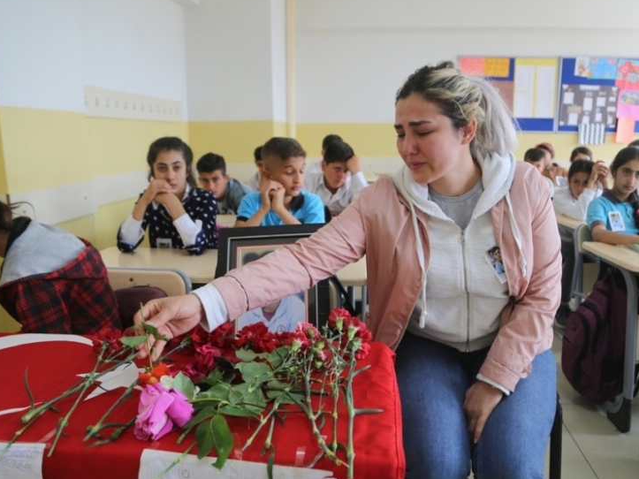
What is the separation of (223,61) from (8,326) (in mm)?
3103

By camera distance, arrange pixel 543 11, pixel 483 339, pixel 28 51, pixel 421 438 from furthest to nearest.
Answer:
pixel 543 11
pixel 28 51
pixel 483 339
pixel 421 438

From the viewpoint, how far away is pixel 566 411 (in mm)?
2372

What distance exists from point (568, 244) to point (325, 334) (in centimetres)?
299

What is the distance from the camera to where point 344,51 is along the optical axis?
225 inches

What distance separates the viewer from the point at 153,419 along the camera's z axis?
0.72 meters

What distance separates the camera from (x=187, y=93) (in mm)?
4856

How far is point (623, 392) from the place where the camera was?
7.20 ft

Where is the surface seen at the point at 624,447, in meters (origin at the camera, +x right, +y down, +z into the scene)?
(1.25, 0.85, 2.09)

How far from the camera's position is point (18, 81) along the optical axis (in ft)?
7.71

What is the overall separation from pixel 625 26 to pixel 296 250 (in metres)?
5.87

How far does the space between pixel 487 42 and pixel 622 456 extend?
474 centimetres

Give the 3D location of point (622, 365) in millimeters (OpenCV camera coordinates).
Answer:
(1350, 561, 2262)

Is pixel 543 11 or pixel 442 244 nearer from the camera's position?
pixel 442 244

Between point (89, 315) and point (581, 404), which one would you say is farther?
point (581, 404)

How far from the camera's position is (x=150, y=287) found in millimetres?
1796

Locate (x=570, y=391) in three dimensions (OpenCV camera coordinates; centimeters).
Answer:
(125, 75, 254)

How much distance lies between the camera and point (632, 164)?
9.17 feet

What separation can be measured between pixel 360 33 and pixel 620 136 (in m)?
3.19

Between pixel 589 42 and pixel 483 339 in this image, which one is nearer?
pixel 483 339

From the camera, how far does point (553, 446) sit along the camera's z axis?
4.42 ft

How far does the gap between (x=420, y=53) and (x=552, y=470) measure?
5127 mm

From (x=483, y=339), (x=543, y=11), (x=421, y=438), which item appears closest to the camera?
(x=421, y=438)
